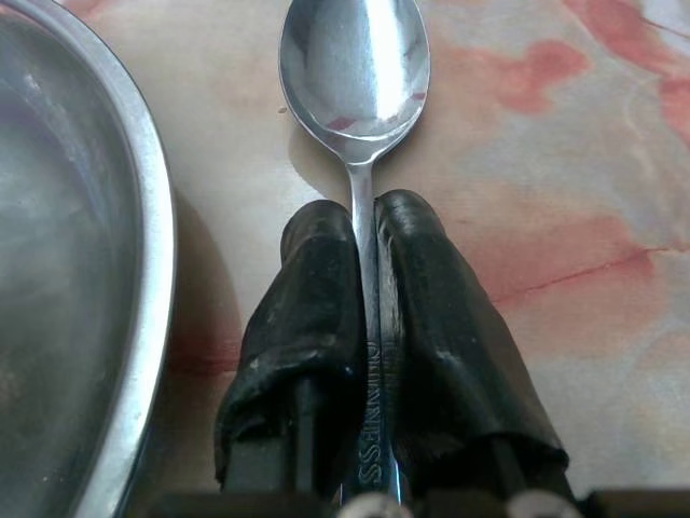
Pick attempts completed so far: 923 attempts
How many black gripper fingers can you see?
There are two black gripper fingers.
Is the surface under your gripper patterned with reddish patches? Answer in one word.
Yes
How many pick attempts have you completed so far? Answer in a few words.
923 attempts
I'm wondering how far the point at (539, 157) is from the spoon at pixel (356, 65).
5.6 cm
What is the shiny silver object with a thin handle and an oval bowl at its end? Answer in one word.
Spoon
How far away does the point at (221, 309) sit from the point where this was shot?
9.4 cm
